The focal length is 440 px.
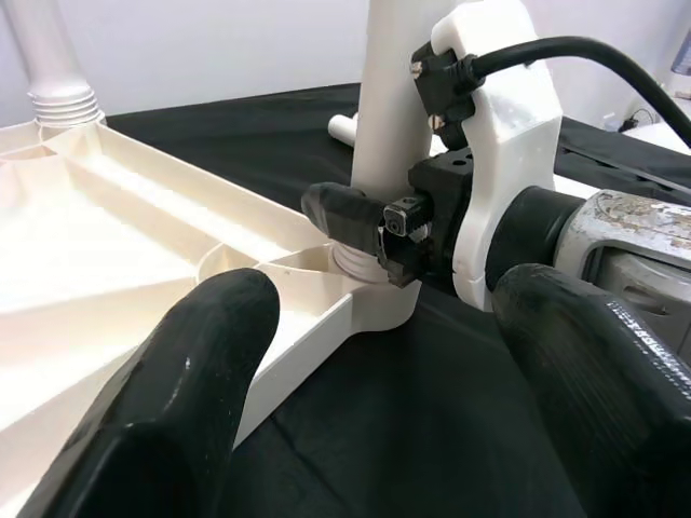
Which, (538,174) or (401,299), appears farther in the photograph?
(401,299)

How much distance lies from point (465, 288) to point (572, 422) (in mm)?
100

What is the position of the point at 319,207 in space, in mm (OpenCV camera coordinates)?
(-14, -26, 219)

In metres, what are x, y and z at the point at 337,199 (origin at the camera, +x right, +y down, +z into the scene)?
(-0.004, -0.029, 0.209)

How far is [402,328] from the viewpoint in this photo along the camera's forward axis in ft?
0.797

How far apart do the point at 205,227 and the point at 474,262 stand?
0.594 ft

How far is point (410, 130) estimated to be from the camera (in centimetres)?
19.2

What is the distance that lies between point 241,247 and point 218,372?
20.0 cm

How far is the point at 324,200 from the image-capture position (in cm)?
21.5

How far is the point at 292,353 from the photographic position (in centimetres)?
19.2

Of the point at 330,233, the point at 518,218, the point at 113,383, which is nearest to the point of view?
the point at 113,383

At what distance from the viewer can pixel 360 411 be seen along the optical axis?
200mm

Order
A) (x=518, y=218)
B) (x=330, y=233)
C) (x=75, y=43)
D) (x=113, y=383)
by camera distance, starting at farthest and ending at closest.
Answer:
1. (x=75, y=43)
2. (x=330, y=233)
3. (x=518, y=218)
4. (x=113, y=383)

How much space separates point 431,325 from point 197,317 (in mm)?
190

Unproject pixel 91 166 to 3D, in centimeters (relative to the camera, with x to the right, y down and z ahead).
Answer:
(-20.0, -7.3, 34.3)

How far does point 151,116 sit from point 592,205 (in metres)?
0.447

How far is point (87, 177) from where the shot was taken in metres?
0.317

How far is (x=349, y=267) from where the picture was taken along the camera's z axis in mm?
222

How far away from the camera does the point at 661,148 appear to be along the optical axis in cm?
55.4

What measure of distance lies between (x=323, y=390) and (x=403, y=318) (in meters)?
0.061

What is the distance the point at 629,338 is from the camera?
2.54 inches

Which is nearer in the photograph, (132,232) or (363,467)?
(363,467)

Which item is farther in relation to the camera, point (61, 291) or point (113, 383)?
point (61, 291)
